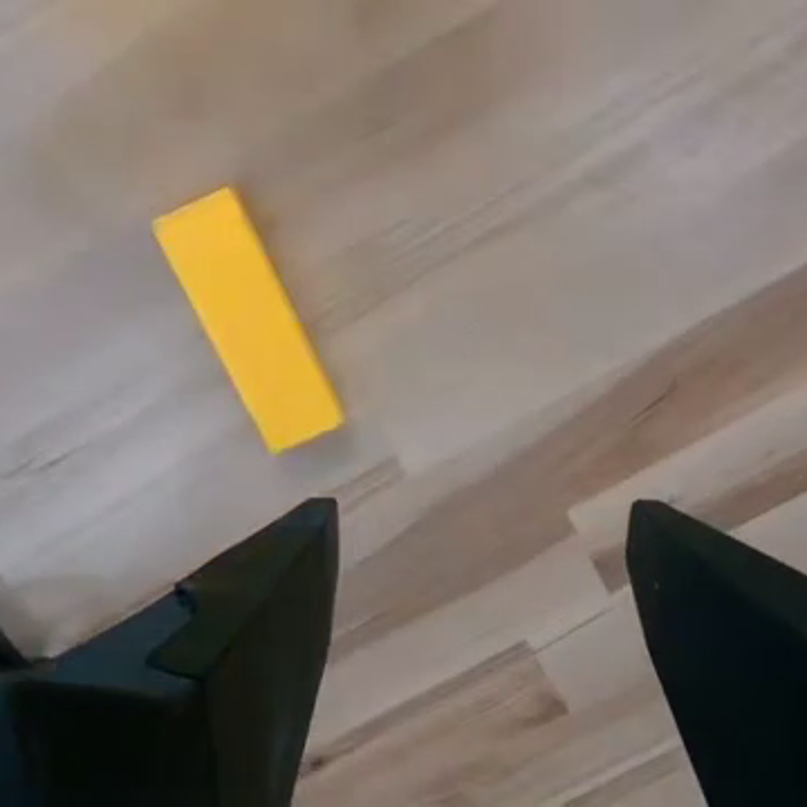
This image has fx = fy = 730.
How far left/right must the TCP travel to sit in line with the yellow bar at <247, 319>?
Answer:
Left: 7.3 cm
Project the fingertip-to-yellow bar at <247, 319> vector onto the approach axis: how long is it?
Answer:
14.8 cm
